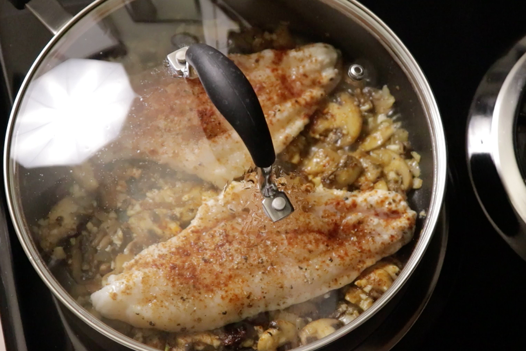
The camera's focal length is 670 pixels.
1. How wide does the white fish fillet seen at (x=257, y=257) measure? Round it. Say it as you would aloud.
Three inches.
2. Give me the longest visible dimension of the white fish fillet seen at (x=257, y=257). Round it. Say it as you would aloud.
Eight inches.
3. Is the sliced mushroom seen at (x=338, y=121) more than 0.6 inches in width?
Yep.
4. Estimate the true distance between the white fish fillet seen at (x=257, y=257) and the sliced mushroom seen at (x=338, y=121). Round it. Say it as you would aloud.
Five inches.
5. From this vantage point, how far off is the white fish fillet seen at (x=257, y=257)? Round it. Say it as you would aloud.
Seventeen inches.
